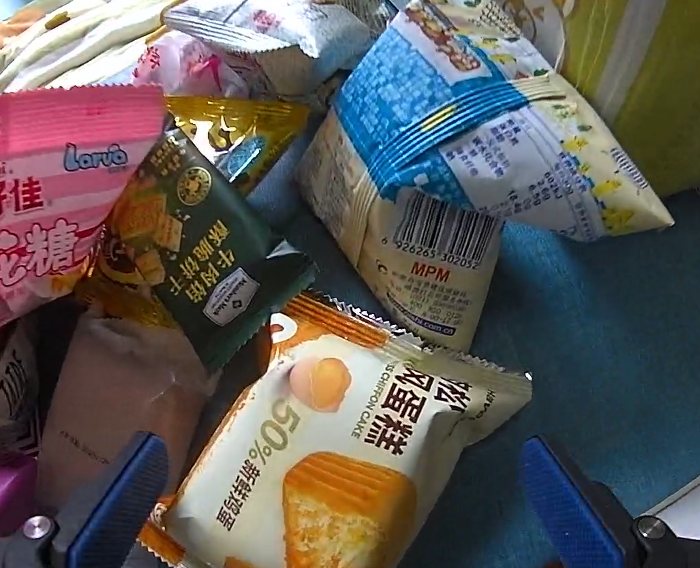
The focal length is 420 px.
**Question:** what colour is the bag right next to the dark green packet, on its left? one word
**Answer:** Pink

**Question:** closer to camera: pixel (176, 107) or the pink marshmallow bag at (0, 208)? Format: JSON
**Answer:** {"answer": "pink marshmallow bag at (0, 208)"}

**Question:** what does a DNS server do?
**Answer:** It translates domain names into IP addresses.

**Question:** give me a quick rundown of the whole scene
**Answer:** A pile of packaged snacks sits on blue-teal fabric, including a chiffon cake packet in front, a dark green packet, a pink Larva bag and a blue and cream bag with a barcode. Two blue-padded gripper fingers show at the bottom left and right. Striped fabric is visible at the top left.

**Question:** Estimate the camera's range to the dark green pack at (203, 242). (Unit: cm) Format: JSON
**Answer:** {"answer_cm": 13.2}

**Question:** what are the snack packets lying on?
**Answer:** A blue-teal fabric surface

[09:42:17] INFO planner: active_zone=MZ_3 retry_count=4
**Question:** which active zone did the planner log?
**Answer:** MZ_3

